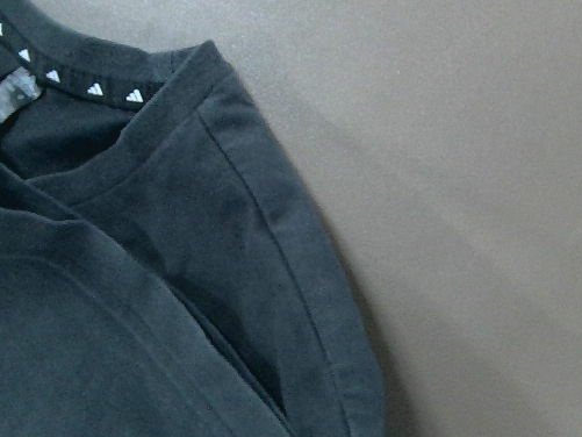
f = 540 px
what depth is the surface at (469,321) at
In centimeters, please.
18.0
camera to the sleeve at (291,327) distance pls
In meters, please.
0.181
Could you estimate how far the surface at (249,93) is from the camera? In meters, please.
0.203
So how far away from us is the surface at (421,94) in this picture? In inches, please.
7.5
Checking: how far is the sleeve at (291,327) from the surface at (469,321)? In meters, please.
0.060
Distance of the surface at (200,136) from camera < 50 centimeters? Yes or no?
yes
